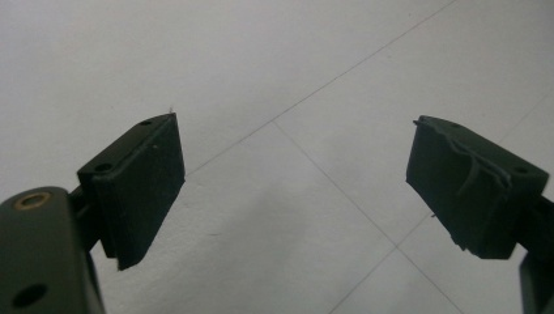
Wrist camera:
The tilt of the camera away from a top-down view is 29°.
